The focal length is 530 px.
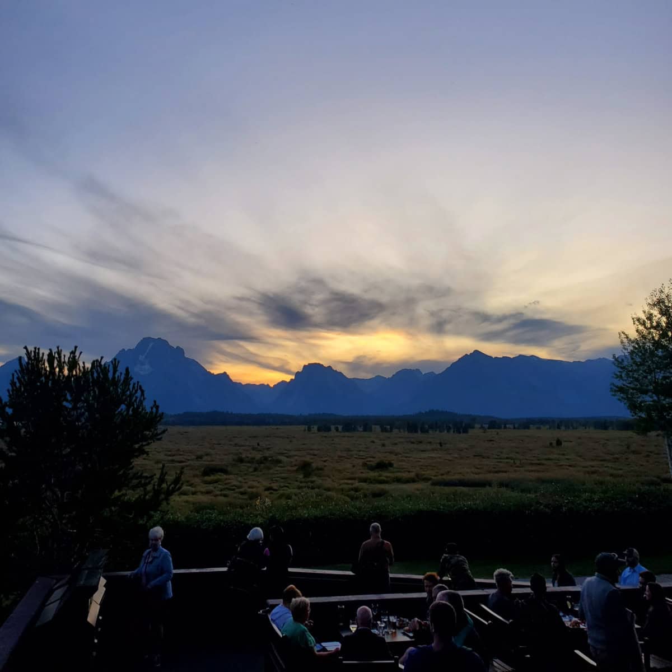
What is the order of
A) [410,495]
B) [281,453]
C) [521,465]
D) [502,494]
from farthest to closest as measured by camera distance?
[281,453] > [521,465] > [410,495] > [502,494]

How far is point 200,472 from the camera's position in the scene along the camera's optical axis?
48.2m

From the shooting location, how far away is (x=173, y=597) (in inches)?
368

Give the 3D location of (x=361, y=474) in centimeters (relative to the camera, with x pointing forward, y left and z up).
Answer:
(4478, -216, -1175)

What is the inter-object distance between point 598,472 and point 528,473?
237 inches

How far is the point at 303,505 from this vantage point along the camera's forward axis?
2455 centimetres

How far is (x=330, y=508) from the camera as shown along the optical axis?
1917 centimetres

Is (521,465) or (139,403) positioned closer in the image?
(139,403)

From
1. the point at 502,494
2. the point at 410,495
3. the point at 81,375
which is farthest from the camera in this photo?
the point at 410,495

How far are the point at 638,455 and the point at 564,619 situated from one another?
69.3 meters

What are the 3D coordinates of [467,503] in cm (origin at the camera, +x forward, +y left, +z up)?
(1964, -488, -622)

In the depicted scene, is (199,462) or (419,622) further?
(199,462)

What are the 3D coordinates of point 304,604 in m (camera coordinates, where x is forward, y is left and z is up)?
(5.94, 0.35, -3.02)

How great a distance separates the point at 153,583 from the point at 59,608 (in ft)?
4.05

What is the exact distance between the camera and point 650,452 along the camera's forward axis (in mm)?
69500

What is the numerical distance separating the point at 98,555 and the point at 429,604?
5638 millimetres

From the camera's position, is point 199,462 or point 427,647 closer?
point 427,647

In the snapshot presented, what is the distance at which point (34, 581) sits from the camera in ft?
28.5

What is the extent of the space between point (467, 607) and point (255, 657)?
11.2ft

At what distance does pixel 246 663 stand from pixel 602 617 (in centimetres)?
530

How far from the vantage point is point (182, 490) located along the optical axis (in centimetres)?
3656

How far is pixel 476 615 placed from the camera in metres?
7.41

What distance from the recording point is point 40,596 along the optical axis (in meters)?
7.43
